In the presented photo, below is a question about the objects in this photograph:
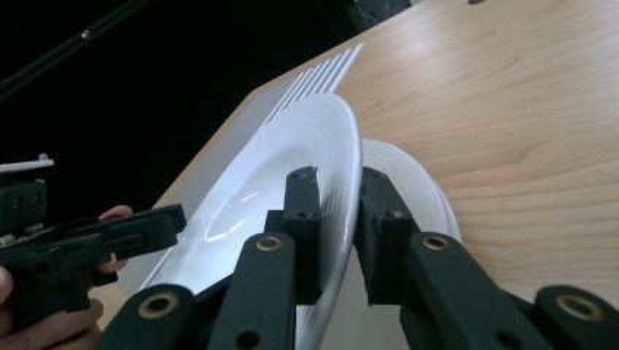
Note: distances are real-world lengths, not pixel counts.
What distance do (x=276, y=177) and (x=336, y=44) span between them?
1.381m

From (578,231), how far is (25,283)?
30.0 centimetres

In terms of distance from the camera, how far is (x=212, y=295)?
0.063 meters

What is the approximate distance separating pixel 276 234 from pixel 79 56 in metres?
1.331

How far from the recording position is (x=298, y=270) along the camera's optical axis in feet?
0.256

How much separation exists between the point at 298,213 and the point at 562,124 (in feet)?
0.574

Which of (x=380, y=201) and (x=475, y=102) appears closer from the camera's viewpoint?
(x=380, y=201)

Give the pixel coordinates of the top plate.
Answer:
(292,159)

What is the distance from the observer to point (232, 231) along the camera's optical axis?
0.735 ft

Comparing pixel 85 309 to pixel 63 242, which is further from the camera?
pixel 85 309

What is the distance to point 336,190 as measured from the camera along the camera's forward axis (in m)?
0.099

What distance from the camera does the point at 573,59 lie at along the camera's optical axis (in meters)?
0.200

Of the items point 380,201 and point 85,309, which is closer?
point 380,201

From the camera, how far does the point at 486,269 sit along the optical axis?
5.75 inches

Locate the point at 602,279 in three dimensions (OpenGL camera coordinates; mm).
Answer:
(110, -39, -118)

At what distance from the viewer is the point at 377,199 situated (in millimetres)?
83

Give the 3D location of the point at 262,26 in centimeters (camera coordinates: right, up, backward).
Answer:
(-21.1, 66.7, -142.8)

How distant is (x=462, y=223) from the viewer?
0.558 feet
